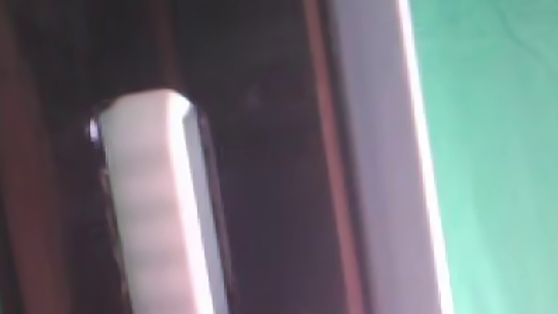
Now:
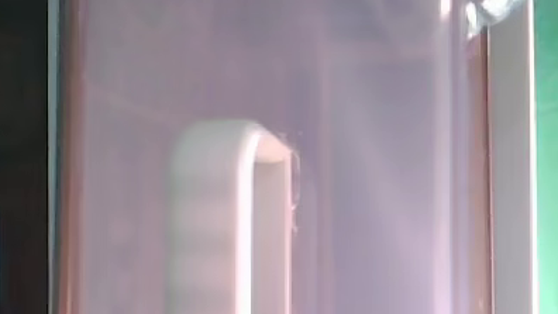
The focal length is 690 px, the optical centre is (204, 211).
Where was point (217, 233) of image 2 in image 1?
moved
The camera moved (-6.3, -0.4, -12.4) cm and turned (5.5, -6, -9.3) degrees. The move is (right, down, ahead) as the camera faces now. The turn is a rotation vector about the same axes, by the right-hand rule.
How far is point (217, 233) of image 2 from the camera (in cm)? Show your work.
Match in image 1: it moved, so can't triangulate
Depth by eye ≈ 9.5 cm
